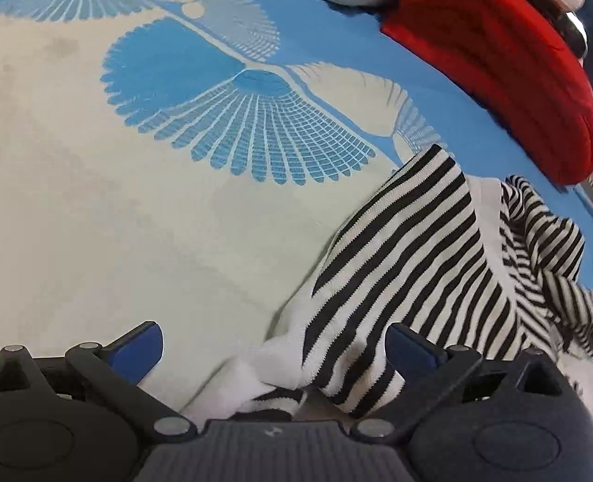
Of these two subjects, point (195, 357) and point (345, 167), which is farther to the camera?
point (345, 167)

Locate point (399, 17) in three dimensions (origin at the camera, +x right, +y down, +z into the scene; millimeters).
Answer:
(204, -429, 552)

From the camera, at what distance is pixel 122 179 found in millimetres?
198

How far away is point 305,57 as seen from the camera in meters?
0.37

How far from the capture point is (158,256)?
18.6cm

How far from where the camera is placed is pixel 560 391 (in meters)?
0.07

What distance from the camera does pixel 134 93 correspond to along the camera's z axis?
235mm

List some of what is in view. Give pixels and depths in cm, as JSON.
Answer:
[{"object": "folded red blanket", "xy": [500, 56], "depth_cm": 50.1}]

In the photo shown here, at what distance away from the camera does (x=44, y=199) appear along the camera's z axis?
16.8 cm

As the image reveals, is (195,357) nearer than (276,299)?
Yes

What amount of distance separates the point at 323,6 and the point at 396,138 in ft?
1.13

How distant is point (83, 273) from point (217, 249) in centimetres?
8.0

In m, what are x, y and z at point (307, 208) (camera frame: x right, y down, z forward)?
(0.008, -0.023, 0.250)

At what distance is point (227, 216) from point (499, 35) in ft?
1.97

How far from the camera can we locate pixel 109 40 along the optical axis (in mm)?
254

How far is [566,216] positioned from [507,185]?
41.5cm

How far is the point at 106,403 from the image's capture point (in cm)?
6.5

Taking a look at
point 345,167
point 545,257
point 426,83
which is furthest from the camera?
point 426,83
